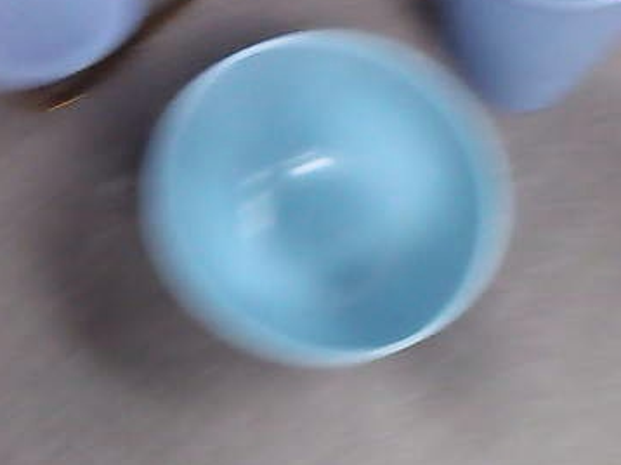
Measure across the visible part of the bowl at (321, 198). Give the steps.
Real size: about 11.8 cm
Opposite edges: (259, 44), (391, 354)
Apparent size = sqrt((391 - 259)^2 + (354 - 44)^2) = 337 px
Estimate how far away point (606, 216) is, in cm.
33.5
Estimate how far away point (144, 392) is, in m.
0.316
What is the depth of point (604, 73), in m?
0.345
